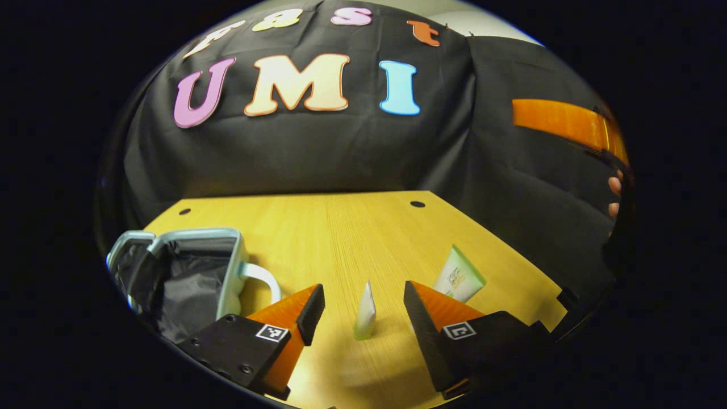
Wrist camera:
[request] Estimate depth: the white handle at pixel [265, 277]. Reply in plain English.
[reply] In camera coordinates, the white handle at pixel [265, 277] has a depth of 0.209 m.
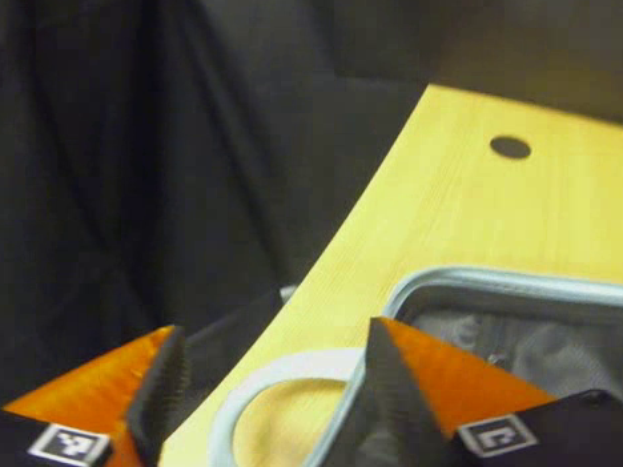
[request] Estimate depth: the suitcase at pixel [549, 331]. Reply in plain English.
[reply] In camera coordinates, the suitcase at pixel [549, 331] has a depth of 0.258 m.
